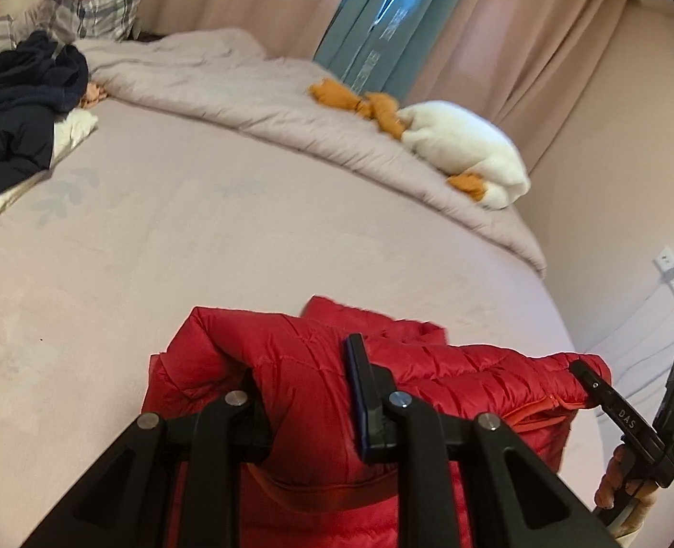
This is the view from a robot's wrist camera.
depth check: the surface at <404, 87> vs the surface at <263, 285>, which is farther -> the surface at <404, 87>
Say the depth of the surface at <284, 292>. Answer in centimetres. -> 34.6 centimetres
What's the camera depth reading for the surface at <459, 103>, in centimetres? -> 115.4 centimetres
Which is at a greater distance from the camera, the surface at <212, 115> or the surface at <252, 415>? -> the surface at <212, 115>
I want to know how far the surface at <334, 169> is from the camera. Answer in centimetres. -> 63.7 centimetres
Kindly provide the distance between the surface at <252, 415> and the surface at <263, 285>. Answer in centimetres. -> 26.8 centimetres
